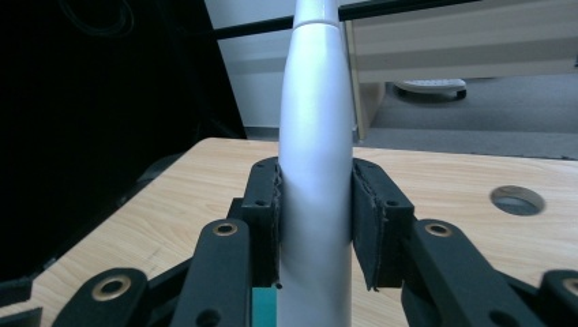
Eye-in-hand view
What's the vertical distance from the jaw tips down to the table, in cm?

19.5

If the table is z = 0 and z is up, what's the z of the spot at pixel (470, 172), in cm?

0.0

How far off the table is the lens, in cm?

26.4

